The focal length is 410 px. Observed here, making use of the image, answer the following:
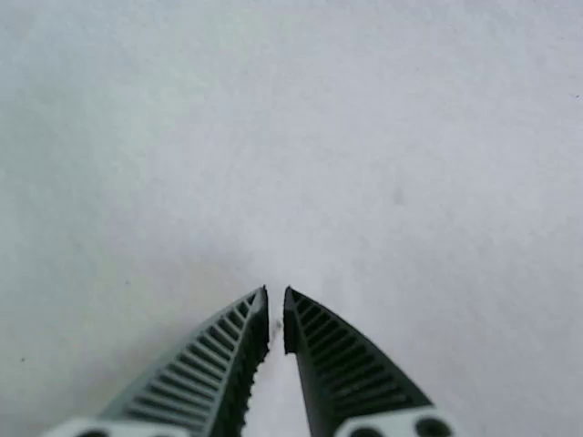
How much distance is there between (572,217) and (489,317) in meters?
0.07

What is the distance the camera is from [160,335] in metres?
0.16

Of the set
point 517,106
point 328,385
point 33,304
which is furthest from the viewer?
point 517,106

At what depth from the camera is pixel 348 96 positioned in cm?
20.4

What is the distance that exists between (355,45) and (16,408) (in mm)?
215

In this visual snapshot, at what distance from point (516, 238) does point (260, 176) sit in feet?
0.41

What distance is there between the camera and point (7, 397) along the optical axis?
0.14 m

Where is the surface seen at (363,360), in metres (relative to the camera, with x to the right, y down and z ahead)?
(0.016, 0.032, 0.093)

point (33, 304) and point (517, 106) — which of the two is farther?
point (517, 106)

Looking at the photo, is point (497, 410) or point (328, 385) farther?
point (497, 410)

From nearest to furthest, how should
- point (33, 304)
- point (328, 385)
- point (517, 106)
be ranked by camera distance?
point (328, 385)
point (33, 304)
point (517, 106)

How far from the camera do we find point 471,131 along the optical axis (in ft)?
0.68

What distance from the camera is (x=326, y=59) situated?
211 mm

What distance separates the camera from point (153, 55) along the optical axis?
0.20m

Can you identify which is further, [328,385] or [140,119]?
[140,119]

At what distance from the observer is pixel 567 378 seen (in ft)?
0.55

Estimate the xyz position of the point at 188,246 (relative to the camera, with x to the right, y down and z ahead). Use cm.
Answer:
(-4.4, 1.1, 17.3)

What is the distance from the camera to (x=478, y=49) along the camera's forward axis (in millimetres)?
229

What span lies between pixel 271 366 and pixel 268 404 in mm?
13

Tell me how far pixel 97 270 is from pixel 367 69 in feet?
0.52

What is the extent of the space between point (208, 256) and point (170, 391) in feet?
0.29

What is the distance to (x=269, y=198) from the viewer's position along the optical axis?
0.18m

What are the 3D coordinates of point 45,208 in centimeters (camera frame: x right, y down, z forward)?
(-10.1, -0.4, 17.0)
